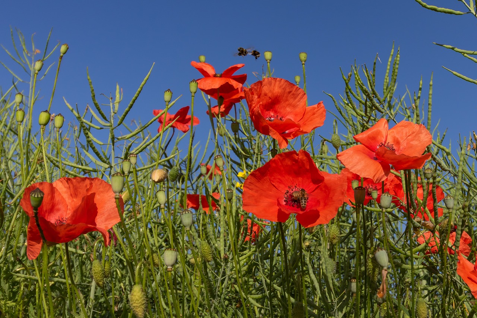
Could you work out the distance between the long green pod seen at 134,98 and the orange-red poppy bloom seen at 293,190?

15.0 cm

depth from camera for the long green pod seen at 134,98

54.0 cm

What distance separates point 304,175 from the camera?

49.8 cm

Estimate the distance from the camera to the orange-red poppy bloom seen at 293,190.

50.1 cm

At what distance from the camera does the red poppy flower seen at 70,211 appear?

48.2 cm

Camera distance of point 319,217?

46.0 cm

